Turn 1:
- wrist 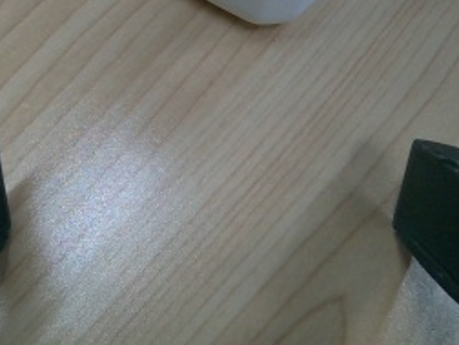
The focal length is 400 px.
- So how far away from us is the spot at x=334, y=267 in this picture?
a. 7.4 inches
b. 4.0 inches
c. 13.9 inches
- b
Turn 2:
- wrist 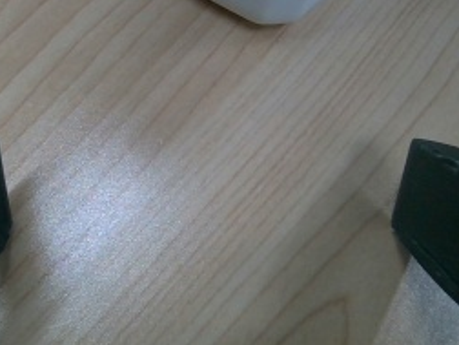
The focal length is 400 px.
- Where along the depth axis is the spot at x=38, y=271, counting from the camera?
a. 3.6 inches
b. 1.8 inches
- a
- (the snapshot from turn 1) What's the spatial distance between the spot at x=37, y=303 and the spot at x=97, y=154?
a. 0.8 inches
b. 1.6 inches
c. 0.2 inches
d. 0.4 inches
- b
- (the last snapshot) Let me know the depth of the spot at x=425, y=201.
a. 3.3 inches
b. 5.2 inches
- a
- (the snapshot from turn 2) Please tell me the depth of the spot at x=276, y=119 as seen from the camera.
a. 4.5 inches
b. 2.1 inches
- a
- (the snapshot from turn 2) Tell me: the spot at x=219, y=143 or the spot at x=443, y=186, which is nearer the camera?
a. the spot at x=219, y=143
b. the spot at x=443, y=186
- b
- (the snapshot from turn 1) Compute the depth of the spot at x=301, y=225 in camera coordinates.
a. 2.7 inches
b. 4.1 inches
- b
